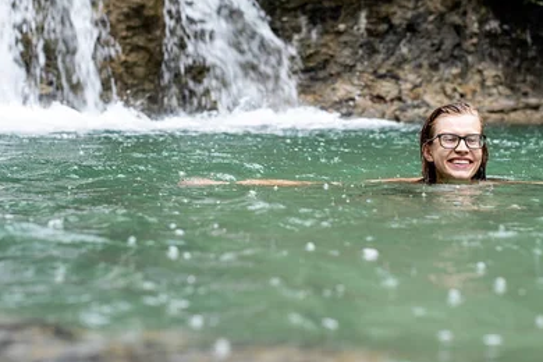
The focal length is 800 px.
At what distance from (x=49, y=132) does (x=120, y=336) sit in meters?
7.87

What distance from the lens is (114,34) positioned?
44.0 ft

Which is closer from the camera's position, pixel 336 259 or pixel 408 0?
pixel 336 259

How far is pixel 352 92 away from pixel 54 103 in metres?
5.68

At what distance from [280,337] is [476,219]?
2437mm

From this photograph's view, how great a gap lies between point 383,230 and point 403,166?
12.2 ft

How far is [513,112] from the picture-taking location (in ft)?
50.5

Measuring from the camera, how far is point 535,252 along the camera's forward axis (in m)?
4.02

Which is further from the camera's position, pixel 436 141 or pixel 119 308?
pixel 436 141

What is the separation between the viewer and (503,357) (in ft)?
8.47

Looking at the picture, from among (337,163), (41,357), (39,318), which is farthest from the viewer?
(337,163)

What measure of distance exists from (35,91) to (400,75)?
22.9 ft

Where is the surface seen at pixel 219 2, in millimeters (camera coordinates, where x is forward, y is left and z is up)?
(14273, 942, 3228)

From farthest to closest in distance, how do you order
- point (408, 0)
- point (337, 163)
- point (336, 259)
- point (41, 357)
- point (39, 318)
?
1. point (408, 0)
2. point (337, 163)
3. point (336, 259)
4. point (39, 318)
5. point (41, 357)

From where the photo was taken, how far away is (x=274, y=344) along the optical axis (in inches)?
105

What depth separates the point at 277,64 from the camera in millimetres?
14977

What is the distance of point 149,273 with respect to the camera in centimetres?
349

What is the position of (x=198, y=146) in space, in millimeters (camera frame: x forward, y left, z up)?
(9238, 848, 396)

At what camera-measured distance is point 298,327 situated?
9.31 ft

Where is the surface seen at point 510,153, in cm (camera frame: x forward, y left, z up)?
(943, -281, 32)

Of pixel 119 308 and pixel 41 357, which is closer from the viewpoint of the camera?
pixel 41 357

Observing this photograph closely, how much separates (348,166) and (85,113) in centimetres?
646

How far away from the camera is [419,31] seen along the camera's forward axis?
15753 mm
